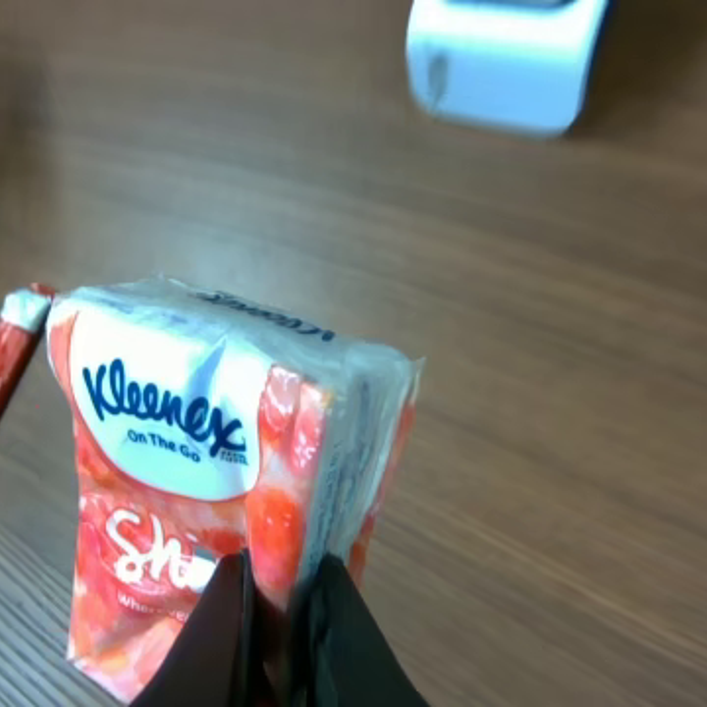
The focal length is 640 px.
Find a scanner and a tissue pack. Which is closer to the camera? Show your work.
Scanner: pixel (503, 57), depth: about 30.4 cm
Tissue pack: pixel (213, 489), depth: about 9.2 cm
Depths: 9.2 < 30.4
Closer to the camera: tissue pack
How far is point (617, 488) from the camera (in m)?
0.286
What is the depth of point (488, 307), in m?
0.328
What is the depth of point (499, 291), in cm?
32.8
